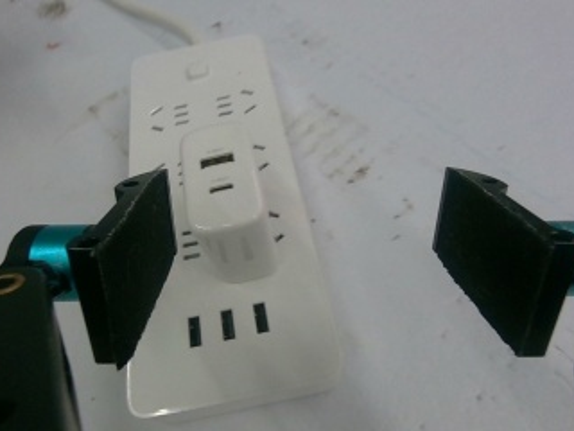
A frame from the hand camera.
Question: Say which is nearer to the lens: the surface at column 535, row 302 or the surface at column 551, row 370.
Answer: surface at column 535, row 302

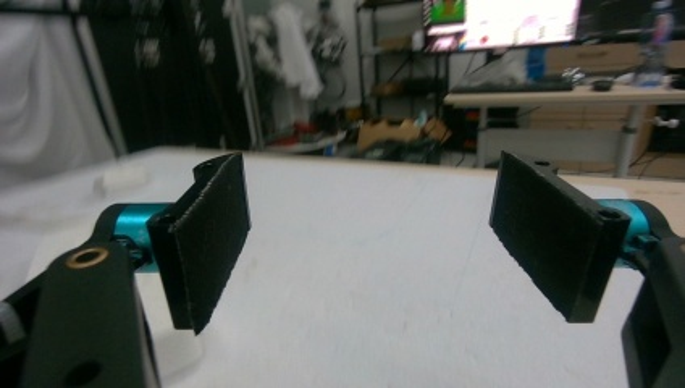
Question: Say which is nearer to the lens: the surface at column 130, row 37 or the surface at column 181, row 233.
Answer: surface at column 181, row 233

